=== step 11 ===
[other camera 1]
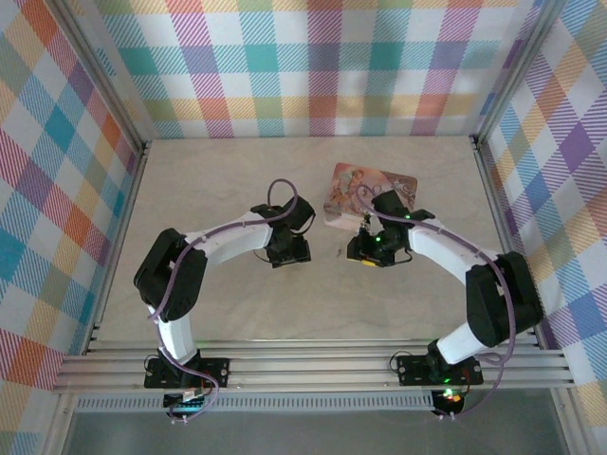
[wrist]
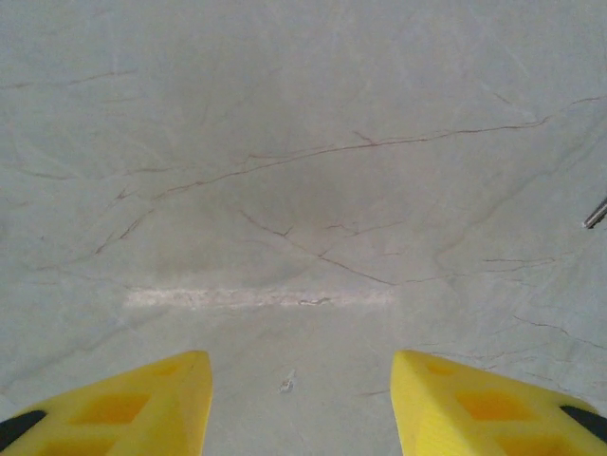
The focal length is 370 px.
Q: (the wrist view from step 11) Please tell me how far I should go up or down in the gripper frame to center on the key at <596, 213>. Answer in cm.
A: Around 1.7 cm up, I think.
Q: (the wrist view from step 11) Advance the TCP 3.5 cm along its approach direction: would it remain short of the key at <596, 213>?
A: yes
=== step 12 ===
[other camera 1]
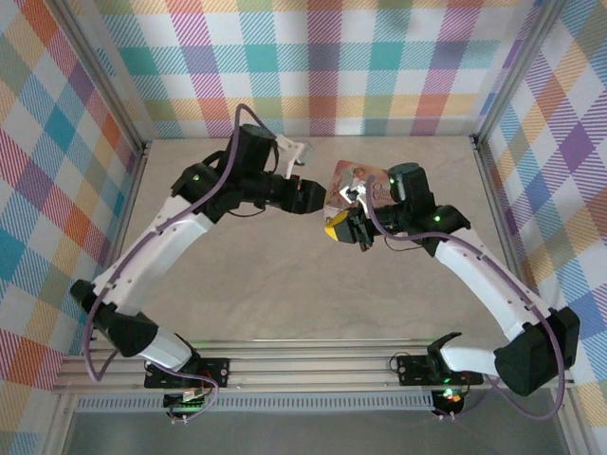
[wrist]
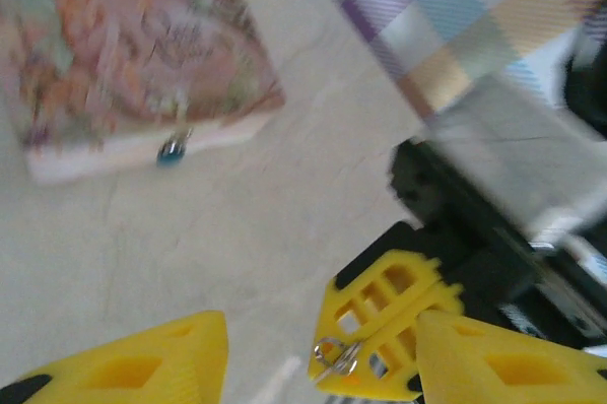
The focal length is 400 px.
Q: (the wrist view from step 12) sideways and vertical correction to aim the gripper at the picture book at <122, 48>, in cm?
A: 17.7 cm to the left and 2.4 cm up.
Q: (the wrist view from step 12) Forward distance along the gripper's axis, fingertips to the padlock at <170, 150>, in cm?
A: Roughly 29.5 cm ahead of the tips.
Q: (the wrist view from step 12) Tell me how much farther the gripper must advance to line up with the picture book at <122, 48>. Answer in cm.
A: The picture book at <122, 48> is 30.4 cm ahead.
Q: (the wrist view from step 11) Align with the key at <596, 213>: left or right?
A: For the key at <596, 213>, it's right.
